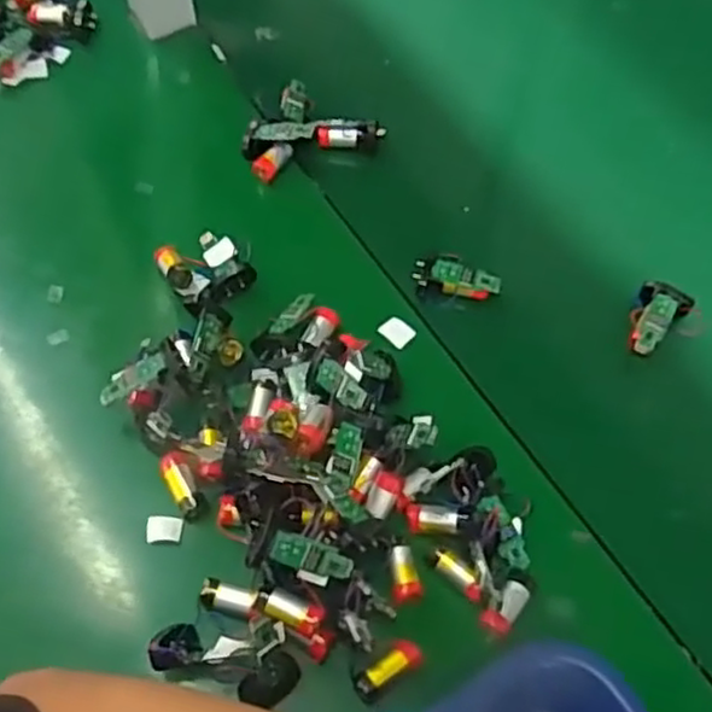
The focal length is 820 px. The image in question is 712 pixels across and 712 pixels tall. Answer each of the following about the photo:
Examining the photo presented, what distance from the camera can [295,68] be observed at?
654mm

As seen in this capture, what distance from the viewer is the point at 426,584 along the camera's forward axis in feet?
1.44

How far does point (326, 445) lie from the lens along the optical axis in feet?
1.45

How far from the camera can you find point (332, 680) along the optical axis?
1.376 ft

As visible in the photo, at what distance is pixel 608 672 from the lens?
15.31 inches

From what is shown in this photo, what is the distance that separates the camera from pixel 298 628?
1.316ft

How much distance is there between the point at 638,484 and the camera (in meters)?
0.72

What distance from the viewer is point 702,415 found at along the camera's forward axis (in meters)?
0.69

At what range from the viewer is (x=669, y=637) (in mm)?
443

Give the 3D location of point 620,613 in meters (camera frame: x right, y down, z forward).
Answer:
(0.144, 0.143, 0.443)
